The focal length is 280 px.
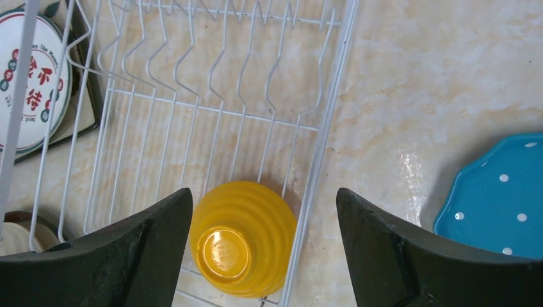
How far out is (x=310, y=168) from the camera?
0.305 m

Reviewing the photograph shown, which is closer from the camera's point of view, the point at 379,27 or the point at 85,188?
the point at 379,27

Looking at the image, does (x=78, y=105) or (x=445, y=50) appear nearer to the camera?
(x=445, y=50)

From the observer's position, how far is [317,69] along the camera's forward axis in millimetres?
304

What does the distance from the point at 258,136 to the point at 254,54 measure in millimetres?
96

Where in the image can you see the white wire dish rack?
(320, 147)

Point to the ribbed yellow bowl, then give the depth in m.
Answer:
[242, 246], 0.246 m

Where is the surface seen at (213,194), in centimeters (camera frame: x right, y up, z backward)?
(-6.1, -4.1, -28.9)

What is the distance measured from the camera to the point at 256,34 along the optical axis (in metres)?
0.324

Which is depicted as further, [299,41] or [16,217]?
[16,217]

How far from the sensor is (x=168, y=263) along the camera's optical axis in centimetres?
11.1

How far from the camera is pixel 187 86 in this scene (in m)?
0.347

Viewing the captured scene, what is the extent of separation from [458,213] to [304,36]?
0.240m

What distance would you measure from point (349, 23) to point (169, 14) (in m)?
0.228

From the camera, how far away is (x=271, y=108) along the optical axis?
12.54 inches

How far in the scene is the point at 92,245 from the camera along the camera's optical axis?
0.073 m

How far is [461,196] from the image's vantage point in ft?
0.844

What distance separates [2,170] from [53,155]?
5.81 inches

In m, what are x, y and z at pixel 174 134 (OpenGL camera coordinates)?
(-0.124, 0.026, -0.352)
